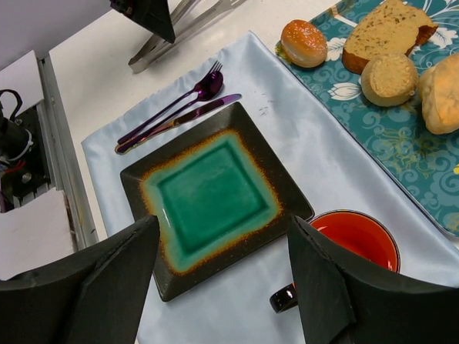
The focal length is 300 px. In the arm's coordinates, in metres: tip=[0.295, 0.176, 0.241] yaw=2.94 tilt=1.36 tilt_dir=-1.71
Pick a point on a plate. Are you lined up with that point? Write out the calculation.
Plate: at (221, 192)
Where the gripper would land if it went straight down: (282, 288)
Offset right in the picture ≈ -0.072 m
Offset up in the picture ≈ 0.125 m
Picture right, in the arm's axes = (cos(yaw), sin(yaw)) = (cos(2.94), sin(2.94)) = (-0.980, 0.200)
Picture up, in the arm's axes = (-sin(yaw), cos(yaw)) = (-0.200, -0.980)
Move = offset right × picture right + offset up × picture up = -0.072 × (-0.980, 0.200) + 0.125 × (-0.200, -0.980) = (0.046, -0.137) m
New position = tip + move = (0.295, 0.176) + (0.046, -0.137) = (0.341, 0.039) m
Distance to move = √(0.046² + (-0.137)²) = 0.145 m
Lined up (within 0.02 m)? 0.145 ≥ 0.02, so no
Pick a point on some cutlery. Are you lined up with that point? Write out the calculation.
Cutlery: at (122, 149)
Where the gripper would land if it went straight down: (282, 288)
Offset right in the picture ≈ -0.250 m
Offset up in the picture ≈ 0.229 m
Picture right, in the arm's axes = (cos(yaw), sin(yaw)) = (cos(2.94), sin(2.94)) = (-0.980, 0.200)
Picture up, in the arm's axes = (-sin(yaw), cos(yaw)) = (-0.200, -0.980)
Move = offset right × picture right + offset up × picture up = -0.250 × (-0.980, 0.200) + 0.229 × (-0.200, -0.980) = (0.199, -0.274) m
New position = tip + move = (0.295, 0.176) + (0.199, -0.274) = (0.494, -0.098) m
Distance to move = √(0.199² + (-0.274)²) = 0.339 m
Lined up (within 0.02 m)? 0.339 ≥ 0.02, so no
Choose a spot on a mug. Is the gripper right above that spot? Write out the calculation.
Mug: at (356, 231)
Where the gripper would land if it went straight down: (282, 288)
Offset right in the picture ≈ 0.082 m
Offset up in the picture ≈ 0.044 m
Picture right, in the arm's axes = (cos(yaw), sin(yaw)) = (cos(2.94), sin(2.94)) = (-0.980, 0.200)
Picture up, in the arm's axes = (-sin(yaw), cos(yaw)) = (-0.200, -0.980)
Move = offset right × picture right + offset up × picture up = 0.082 × (-0.980, 0.200) + 0.044 × (-0.200, -0.980) = (-0.089, -0.027) m
New position = tip + move = (0.295, 0.176) + (-0.089, -0.027) = (0.206, 0.149) m
Distance to move = √((-0.089)² + (-0.027)²) = 0.093 m
Lined up (within 0.02 m)? 0.093 ≥ 0.02, so no
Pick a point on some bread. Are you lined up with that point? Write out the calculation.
Bread: at (303, 41)
Where the gripper would land if it went straight down: (282, 288)
Offset right in the picture ≈ 0.057 m
Offset up in the picture ≈ 0.324 m
Picture right, in the arm's axes = (cos(yaw), sin(yaw)) = (cos(2.94), sin(2.94)) = (-0.980, 0.200)
Picture up, in the arm's axes = (-sin(yaw), cos(yaw)) = (-0.200, -0.980)
Move = offset right × picture right + offset up × picture up = 0.057 × (-0.980, 0.200) + 0.324 × (-0.200, -0.980) = (-0.121, -0.306) m
New position = tip + move = (0.295, 0.176) + (-0.121, -0.306) = (0.174, -0.130) m
Distance to move = √((-0.121)² + (-0.306)²) = 0.329 m
Lined up (within 0.02 m)? 0.329 ≥ 0.02, so no
